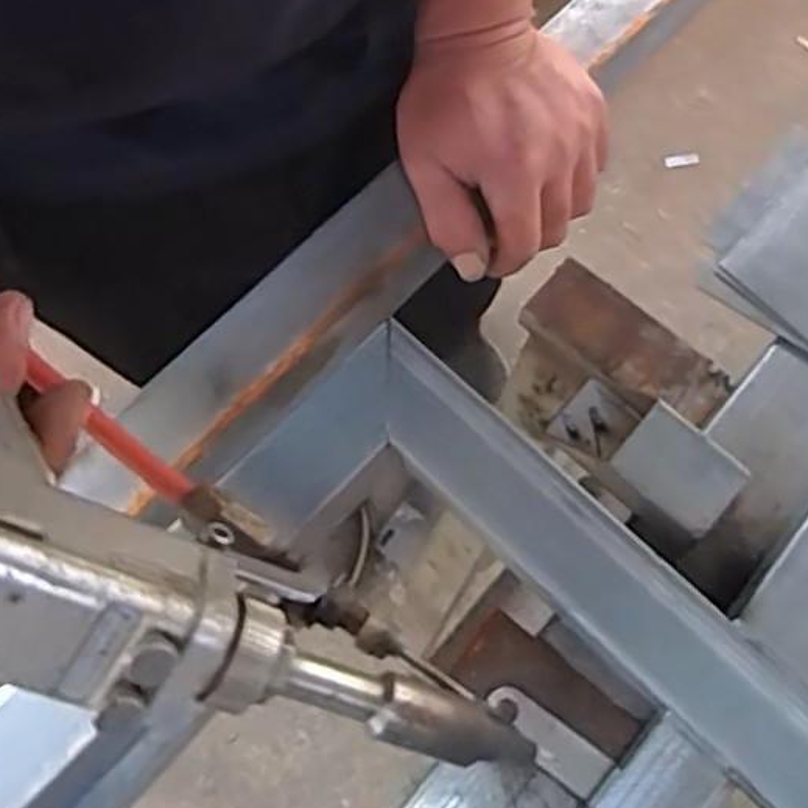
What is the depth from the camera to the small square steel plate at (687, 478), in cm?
40.2
